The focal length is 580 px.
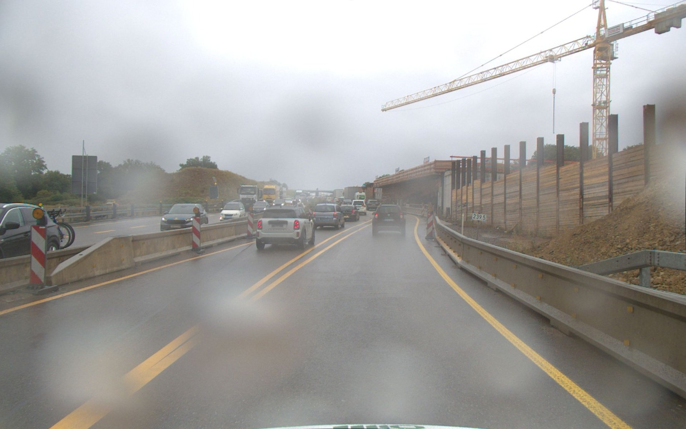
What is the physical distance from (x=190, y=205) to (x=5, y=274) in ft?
31.7

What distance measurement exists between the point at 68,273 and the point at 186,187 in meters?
8.80

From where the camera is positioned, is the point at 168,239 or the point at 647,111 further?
the point at 647,111

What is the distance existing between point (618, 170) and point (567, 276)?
23190mm

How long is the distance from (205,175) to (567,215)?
2282 cm

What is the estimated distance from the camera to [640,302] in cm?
592

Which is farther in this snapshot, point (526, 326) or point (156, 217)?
point (156, 217)

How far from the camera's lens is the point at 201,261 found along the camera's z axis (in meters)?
19.8

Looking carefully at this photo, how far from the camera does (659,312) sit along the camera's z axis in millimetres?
5689

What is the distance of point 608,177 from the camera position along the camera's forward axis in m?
29.5

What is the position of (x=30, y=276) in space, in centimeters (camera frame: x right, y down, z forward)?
(-560, 109, 1017)

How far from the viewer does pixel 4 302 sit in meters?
10.1

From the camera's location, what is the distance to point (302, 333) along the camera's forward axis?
718 centimetres

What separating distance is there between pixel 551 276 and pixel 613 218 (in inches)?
369

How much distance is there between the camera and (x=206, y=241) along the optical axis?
2185cm

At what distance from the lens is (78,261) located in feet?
35.6

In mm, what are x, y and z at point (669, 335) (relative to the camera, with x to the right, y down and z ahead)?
(2906, 1072, 5224)

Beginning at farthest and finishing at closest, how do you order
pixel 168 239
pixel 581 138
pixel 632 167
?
pixel 581 138, pixel 632 167, pixel 168 239

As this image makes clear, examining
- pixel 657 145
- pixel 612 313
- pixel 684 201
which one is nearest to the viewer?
pixel 612 313

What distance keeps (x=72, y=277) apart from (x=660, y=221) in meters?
13.7

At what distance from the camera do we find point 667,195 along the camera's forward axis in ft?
50.6

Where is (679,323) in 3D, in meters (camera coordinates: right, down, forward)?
(2.99, 0.97, 5.22)

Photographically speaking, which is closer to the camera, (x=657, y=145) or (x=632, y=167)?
(x=657, y=145)
